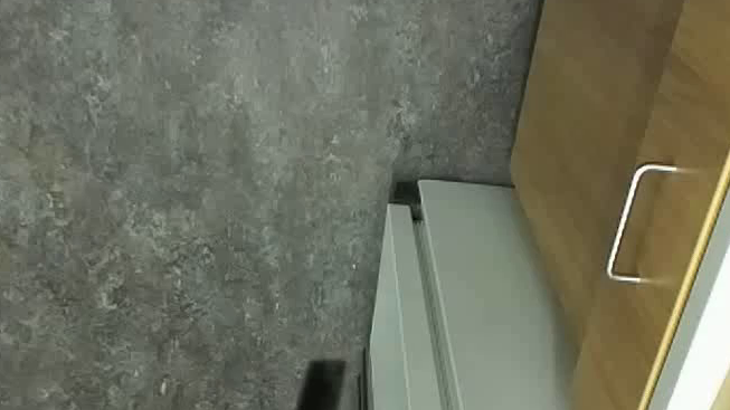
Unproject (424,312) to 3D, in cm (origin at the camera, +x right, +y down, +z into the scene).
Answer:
(7.8, 14.1, 106.1)

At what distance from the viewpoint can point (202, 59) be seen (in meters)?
1.387

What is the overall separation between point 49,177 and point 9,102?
141 millimetres

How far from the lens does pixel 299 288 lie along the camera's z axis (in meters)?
1.569

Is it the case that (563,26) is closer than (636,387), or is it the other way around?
(636,387)

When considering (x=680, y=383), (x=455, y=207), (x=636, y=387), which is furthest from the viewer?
(x=455, y=207)

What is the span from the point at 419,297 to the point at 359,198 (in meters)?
0.421

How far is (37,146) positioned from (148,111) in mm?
208

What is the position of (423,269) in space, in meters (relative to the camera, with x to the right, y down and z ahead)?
(0.084, 0.094, 1.172)

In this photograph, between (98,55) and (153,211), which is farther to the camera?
(153,211)

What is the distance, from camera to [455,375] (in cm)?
89.8

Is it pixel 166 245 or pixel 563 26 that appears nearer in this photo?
pixel 563 26

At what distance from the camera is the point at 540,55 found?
1198 mm

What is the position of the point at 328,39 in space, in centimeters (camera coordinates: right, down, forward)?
(-5.8, -26.6, 136.7)

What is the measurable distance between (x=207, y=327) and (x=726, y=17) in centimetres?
123.7

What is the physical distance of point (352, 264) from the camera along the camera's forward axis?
154.3cm

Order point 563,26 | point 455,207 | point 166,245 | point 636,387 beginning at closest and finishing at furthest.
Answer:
point 636,387 < point 563,26 < point 455,207 < point 166,245

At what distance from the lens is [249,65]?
1.388 metres

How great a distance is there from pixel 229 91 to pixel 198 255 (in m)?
0.326

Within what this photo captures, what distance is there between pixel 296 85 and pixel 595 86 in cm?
60.2

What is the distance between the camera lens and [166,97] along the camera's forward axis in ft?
4.648

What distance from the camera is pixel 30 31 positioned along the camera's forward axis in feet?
4.505

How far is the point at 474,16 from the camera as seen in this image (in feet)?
4.411
